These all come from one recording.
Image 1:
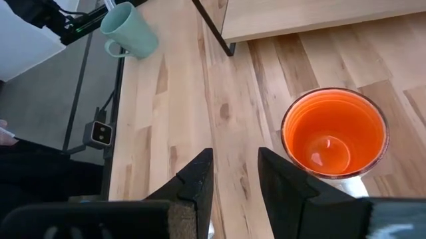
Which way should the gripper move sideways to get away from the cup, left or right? right
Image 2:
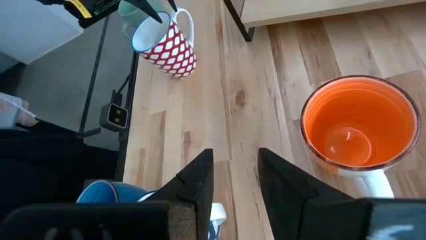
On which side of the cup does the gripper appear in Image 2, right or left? left
